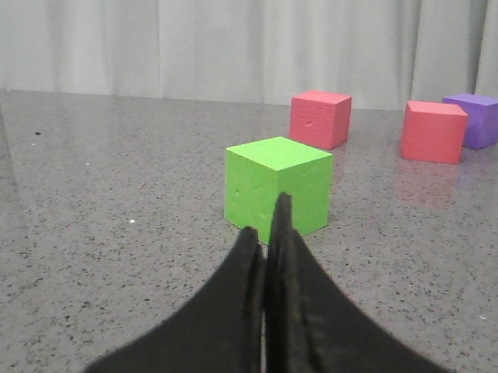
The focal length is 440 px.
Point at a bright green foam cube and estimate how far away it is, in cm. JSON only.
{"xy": [266, 168], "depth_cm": 31.2}
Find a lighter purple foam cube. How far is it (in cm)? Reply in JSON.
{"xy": [486, 111], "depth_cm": 56.4}
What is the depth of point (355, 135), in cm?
62.6
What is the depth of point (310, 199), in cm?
33.7
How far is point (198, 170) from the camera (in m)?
0.465
